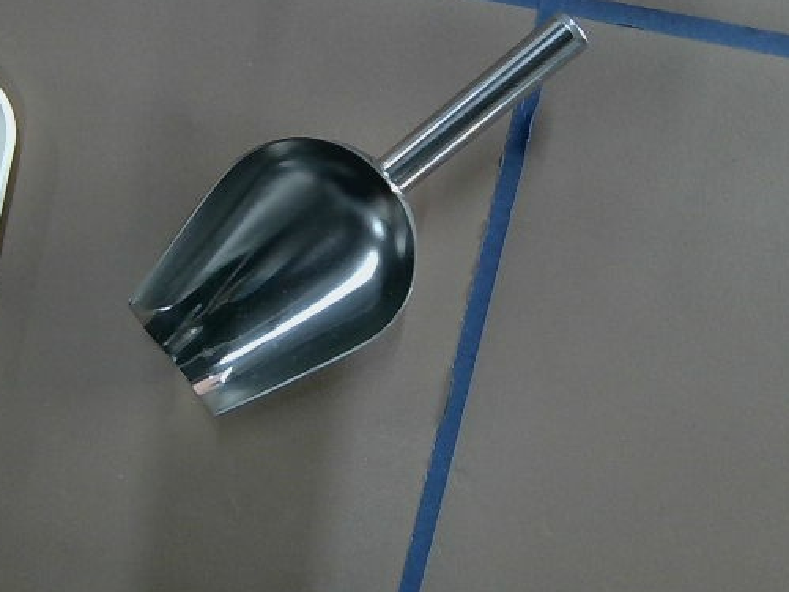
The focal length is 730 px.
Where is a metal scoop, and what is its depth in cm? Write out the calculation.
Pixel: (288, 268)
Endpoints: (170, 356), (581, 30)
Size in pixels = sqrt((581 - 170)^2 + (356 - 30)^2) = 525 px
Actual size: about 23.6 cm
Distance from the camera = focal length * actual size / size in pixels = 730 * 23.6 / 525 = 32.8 cm
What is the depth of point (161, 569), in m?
0.374
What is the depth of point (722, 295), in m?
0.334
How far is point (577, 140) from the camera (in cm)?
33.9
